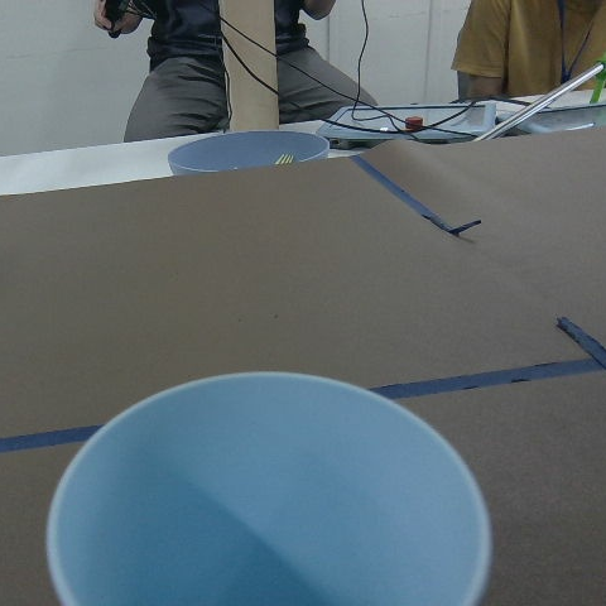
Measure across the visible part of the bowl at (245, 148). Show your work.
Real size ~ 19.8 cm
Edges: (168, 158), (327, 140)
Size in the image = sqrt((327 - 168)**2 + (158 - 140)**2) = 160 px
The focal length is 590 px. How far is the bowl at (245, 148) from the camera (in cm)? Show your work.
Distance from the camera = focal length * real size / size in the image = 590 * 19.8 / 160 = 73.0 cm
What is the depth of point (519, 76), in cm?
152.0
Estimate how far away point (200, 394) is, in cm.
17.1
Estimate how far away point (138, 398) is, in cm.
28.5
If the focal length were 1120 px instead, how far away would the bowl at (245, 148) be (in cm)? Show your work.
Distance from the camera = focal length * real size / size in the image = 1120 * 19.8 / 160 = 138.6 cm
